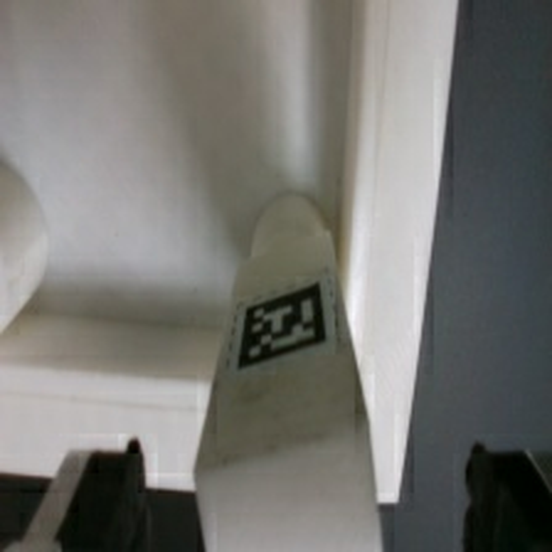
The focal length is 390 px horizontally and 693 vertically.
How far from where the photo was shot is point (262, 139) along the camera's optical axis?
15.1 cm

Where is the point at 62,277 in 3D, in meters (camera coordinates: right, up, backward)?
(-0.090, -0.001, -0.162)

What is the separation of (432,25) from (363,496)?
87mm

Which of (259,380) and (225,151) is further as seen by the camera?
(225,151)

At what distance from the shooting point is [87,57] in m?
0.145

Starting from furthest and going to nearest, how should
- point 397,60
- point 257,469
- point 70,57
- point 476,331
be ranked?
point 476,331
point 70,57
point 397,60
point 257,469

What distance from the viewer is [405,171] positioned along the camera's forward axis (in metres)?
0.127

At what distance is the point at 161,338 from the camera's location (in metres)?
0.160

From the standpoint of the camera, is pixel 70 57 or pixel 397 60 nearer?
pixel 397 60

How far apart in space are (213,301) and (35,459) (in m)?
0.074

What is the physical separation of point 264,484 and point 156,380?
86mm

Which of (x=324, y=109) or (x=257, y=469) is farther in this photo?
(x=324, y=109)

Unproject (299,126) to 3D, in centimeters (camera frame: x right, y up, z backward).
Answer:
(0.7, 3.2, -15.1)

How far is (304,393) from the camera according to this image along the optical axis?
76 millimetres

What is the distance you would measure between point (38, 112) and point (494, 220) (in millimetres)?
182

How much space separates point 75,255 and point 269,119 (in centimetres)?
8.6

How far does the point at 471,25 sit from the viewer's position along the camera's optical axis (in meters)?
0.145

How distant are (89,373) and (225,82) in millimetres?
78

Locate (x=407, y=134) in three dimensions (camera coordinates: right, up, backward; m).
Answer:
(0.041, 0.025, -0.125)

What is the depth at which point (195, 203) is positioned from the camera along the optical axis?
156 millimetres

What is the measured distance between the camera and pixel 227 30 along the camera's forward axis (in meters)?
0.143

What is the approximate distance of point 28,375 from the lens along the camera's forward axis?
142mm

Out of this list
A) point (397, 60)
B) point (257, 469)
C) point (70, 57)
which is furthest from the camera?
point (70, 57)
